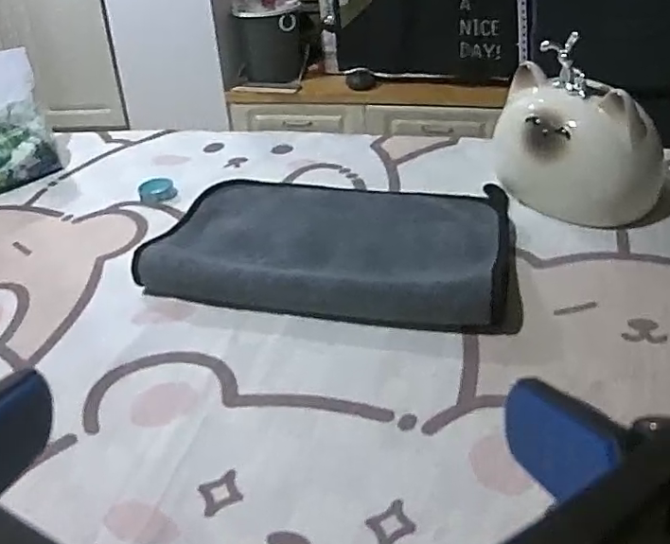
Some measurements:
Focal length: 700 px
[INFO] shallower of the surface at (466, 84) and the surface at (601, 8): the surface at (601, 8)
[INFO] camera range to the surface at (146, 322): 54.9 cm
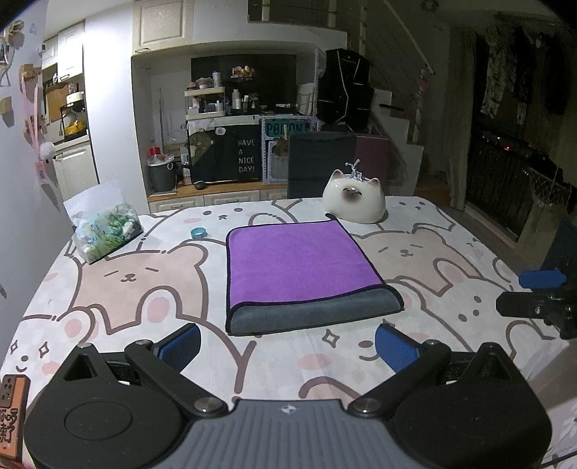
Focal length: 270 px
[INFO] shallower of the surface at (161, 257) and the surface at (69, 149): the surface at (161, 257)
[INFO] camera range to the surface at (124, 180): 191.7 cm
